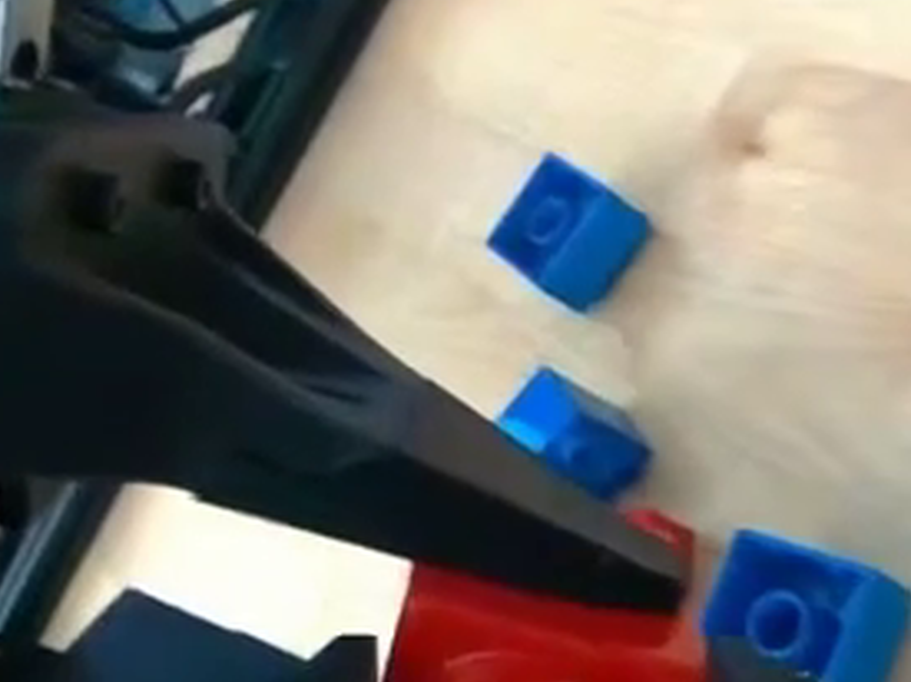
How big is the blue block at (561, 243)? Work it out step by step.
True size ≈ 3.1 cm
Opposite edges: (533, 283), (603, 186)
Size in pixels = √((603 - 533)² + (283 - 186)²) = 120 px
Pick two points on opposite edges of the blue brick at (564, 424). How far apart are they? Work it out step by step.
True size ≈ 3.7 cm
Opposite edges: (519, 394), (640, 475)
Size in pixels = √((640 - 519)² + (475 - 394)²) = 146 px
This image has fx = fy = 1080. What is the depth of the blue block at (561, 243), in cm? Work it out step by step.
Depth = focal length · true size / size in pixels = 1080 · 3.1 / 120 = 27.9 cm
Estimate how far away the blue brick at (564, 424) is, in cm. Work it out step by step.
Depth = focal length · true size / size in pixels = 1080 · 3.7 / 146 = 27.4 cm
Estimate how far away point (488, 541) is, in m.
0.12
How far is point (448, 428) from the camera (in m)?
0.12
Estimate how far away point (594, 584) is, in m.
0.12
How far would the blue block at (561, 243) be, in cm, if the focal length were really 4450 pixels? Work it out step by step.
Depth = focal length · true size / size in pixels = 4450 · 3.1 / 120 = 115.0 cm
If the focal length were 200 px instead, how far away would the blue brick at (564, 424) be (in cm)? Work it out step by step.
Depth = focal length · true size / size in pixels = 200 · 3.7 / 146 = 5.1 cm
